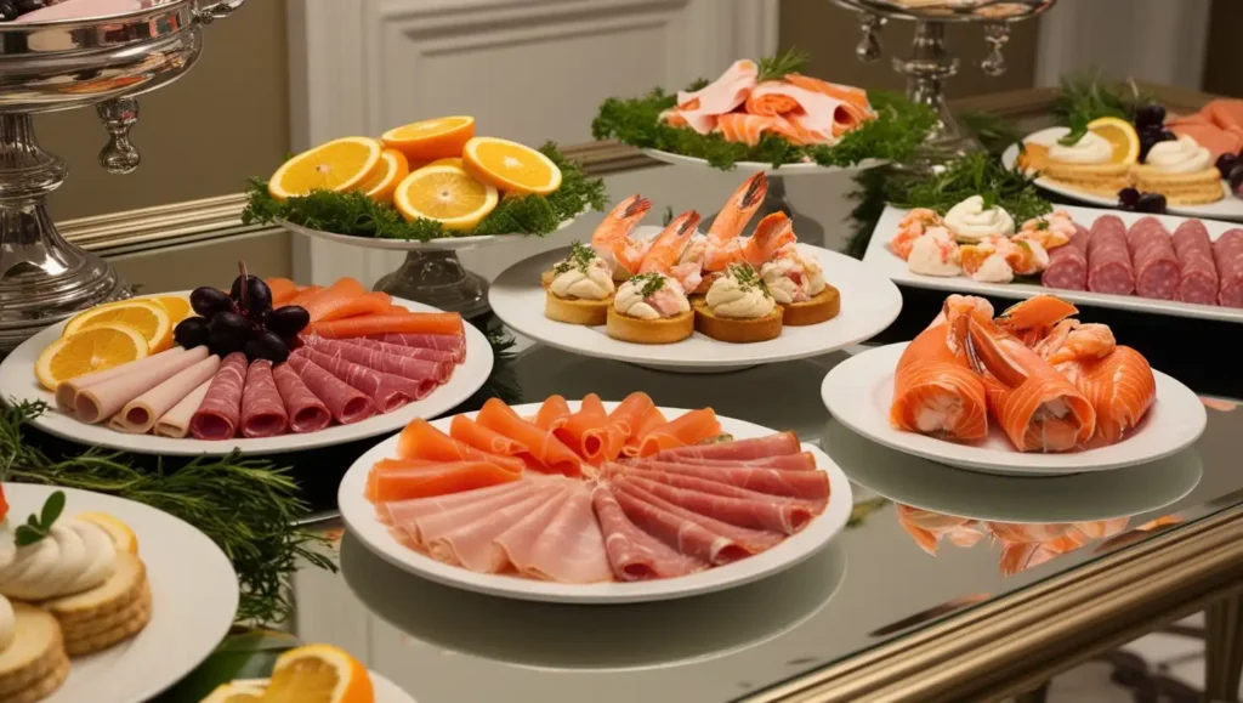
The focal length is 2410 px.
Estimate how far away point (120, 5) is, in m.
1.726
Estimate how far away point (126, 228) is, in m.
2.040
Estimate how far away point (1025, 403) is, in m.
1.577
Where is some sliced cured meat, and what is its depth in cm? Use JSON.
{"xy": [749, 477], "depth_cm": 146.7}
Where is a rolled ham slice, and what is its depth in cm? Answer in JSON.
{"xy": [130, 386], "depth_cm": 159.0}
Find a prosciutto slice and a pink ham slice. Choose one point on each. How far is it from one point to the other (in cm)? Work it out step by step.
Prosciutto slice: pixel (636, 545), depth ≈ 139.3 cm
Pink ham slice: pixel (386, 362), depth ≈ 165.7 cm
Difference across the image ≈ 20.0 cm
Depth difference = 165.7 - 139.3 = 26.4 cm
Straight-line distance = √(difference across the image² + depth difference²) = √(20.0² + 26.4²) = 33.1 cm
